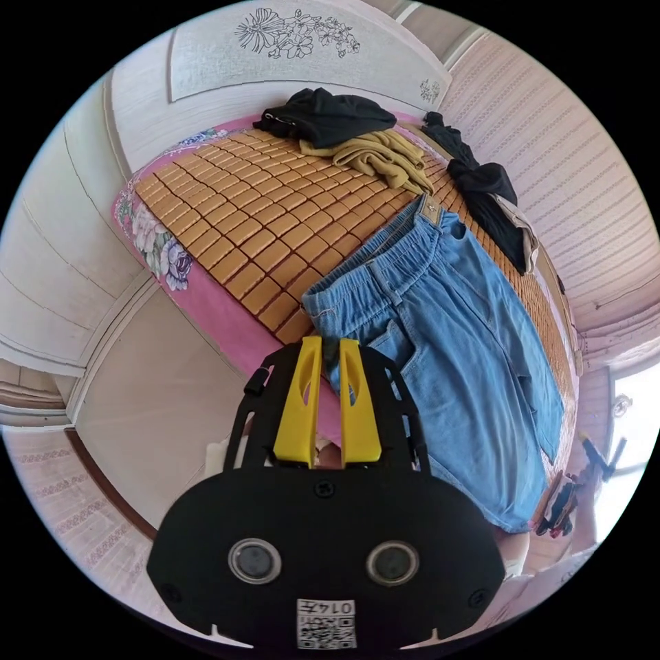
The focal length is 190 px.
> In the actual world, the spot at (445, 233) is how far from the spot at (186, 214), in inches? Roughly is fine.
Approx. 15 inches.
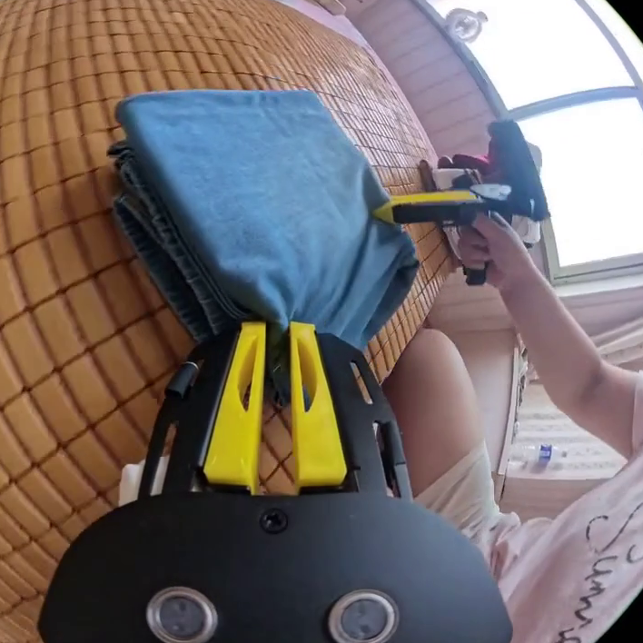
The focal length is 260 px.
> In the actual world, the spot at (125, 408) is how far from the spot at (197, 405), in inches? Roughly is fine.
Approx. 4 inches.
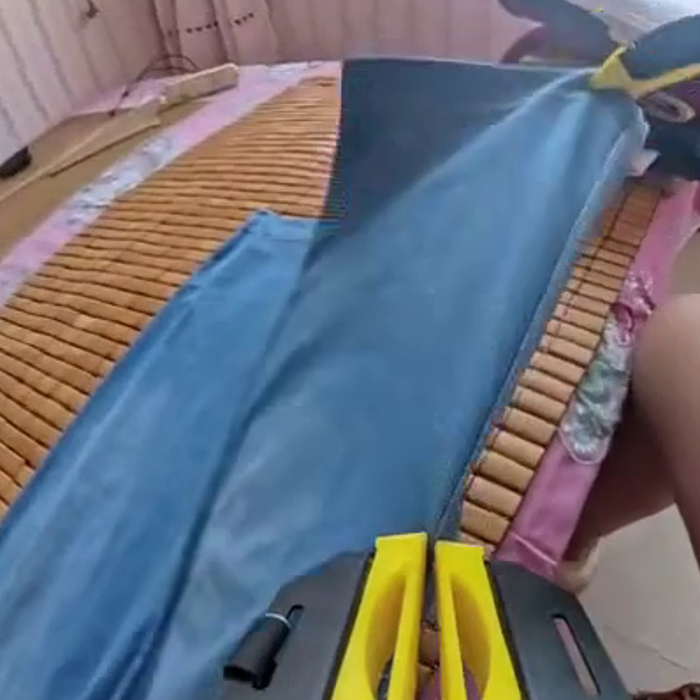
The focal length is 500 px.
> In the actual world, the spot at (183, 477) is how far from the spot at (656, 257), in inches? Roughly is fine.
Approx. 22 inches.
